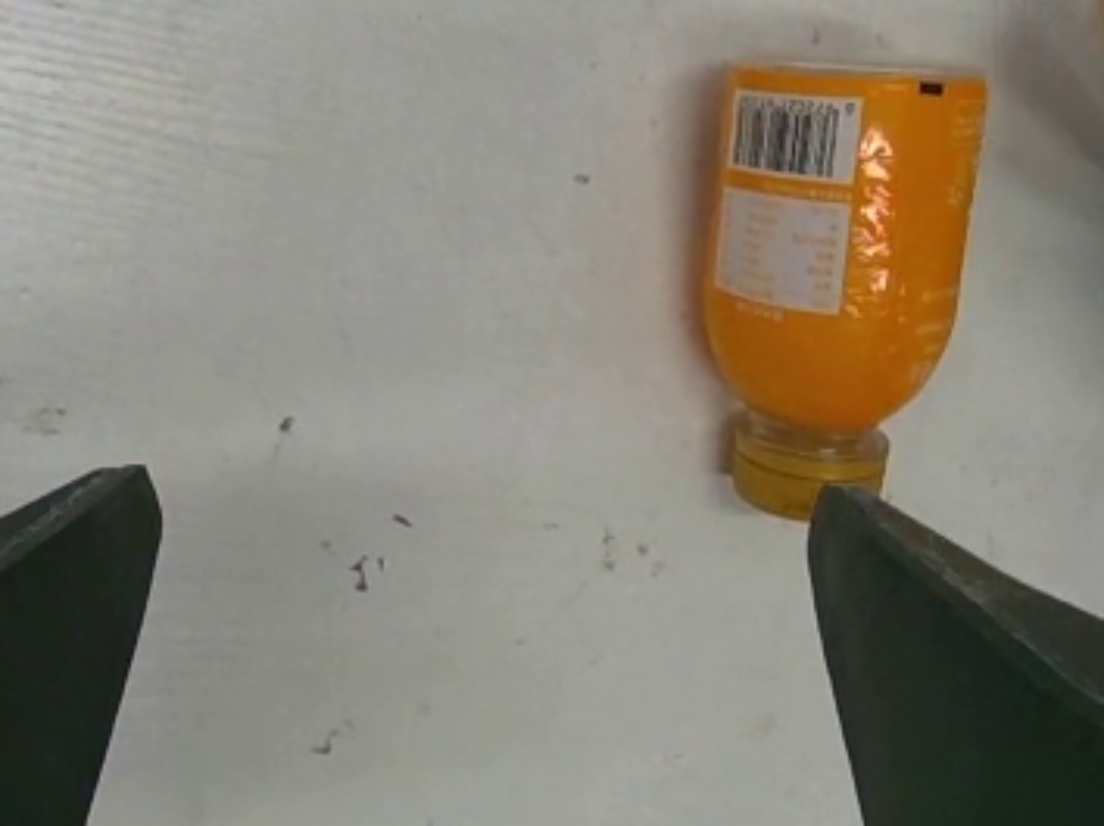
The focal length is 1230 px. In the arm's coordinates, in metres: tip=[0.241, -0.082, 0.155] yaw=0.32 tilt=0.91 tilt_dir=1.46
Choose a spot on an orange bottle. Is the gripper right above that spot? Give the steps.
Orange bottle: pixel (846, 166)
Going straight down, the gripper lands at: (203, 393)
Offset right in the image ≈ 0.133 m
Offset up in the image ≈ 0.052 m
Image right, in the arm's axes = (cos(yaw), sin(yaw)) = (cos(0.32), sin(0.32)) = (0.949, 0.315)
Image up, in the arm's axes = (-sin(yaw), cos(yaw)) = (-0.315, 0.949)
Move = offset right × image right + offset up × image up = 0.133 × (0.949, 0.315) + 0.052 × (-0.315, 0.949) = (0.110, 0.091) m
Target = tip + move = (0.241, -0.082) + (0.110, 0.091) = (0.351, 0.009) m
Length of the move = √(0.110² + 0.091²) = 0.143 m
Lined up (within 0.02 m)? 0.143 ≥ 0.02, so no
